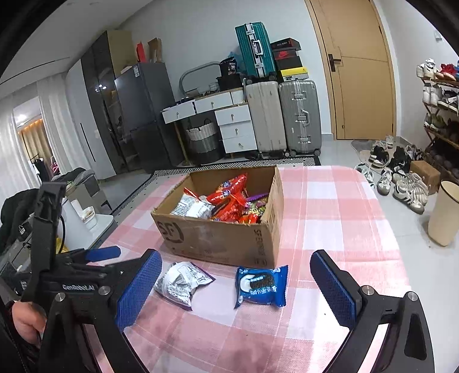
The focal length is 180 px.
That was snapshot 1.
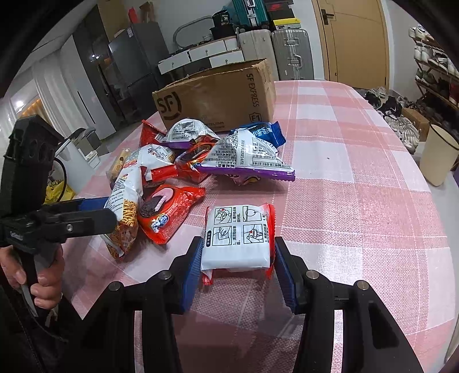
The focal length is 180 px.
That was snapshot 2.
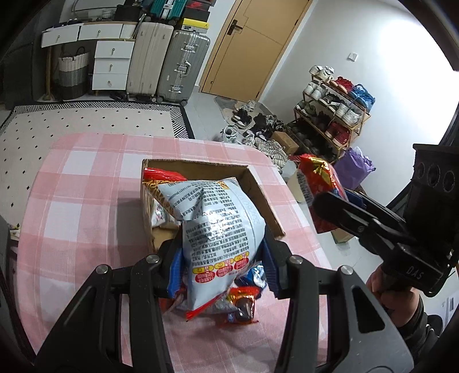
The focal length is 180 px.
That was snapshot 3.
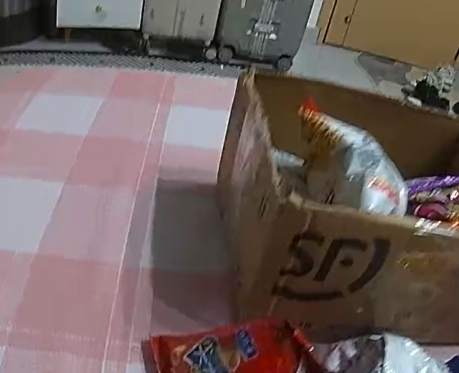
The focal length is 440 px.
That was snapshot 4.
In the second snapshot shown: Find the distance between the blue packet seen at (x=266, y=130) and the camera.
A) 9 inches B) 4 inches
A
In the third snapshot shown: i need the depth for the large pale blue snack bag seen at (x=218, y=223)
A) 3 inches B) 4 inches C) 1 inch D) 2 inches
B
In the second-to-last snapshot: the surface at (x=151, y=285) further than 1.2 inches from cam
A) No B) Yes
B
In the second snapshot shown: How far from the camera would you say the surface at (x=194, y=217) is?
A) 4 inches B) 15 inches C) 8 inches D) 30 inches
C
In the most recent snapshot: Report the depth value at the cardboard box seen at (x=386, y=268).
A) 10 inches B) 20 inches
A
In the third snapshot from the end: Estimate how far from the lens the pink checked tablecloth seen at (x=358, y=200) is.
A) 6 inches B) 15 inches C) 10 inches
A
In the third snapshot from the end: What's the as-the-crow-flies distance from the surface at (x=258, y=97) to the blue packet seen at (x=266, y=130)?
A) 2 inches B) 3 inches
B
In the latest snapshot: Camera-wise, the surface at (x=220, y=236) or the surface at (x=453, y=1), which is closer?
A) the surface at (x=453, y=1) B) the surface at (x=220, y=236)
B
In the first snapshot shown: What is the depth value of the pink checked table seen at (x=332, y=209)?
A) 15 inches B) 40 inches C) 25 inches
A
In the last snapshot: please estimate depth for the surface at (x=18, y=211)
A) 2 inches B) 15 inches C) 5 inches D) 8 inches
B
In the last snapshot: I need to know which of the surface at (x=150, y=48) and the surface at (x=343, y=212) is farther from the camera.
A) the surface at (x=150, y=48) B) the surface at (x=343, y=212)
A
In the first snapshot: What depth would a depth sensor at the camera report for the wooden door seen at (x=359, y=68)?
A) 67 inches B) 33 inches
A
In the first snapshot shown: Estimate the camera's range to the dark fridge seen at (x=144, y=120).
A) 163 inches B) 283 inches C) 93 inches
C
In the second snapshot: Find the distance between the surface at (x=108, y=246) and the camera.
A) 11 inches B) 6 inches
B
